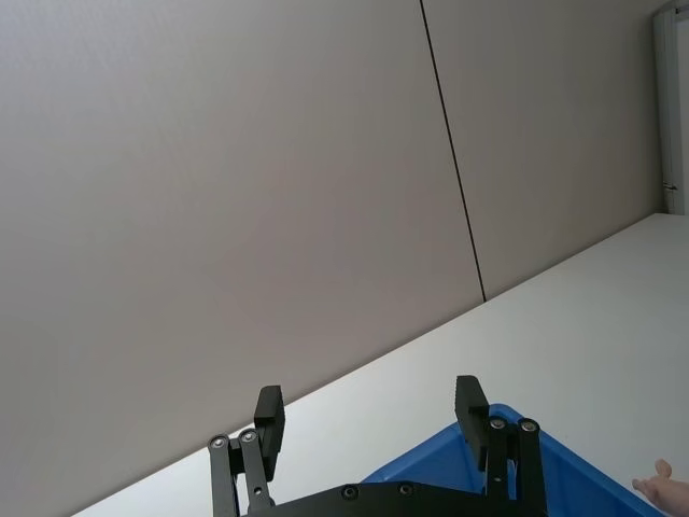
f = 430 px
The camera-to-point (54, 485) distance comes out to 48.4 cm.
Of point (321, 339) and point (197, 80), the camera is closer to point (197, 80).
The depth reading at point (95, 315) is 47.4 cm.
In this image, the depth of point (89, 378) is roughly 48.2 cm.
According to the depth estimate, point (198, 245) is 50.4 cm from the camera.
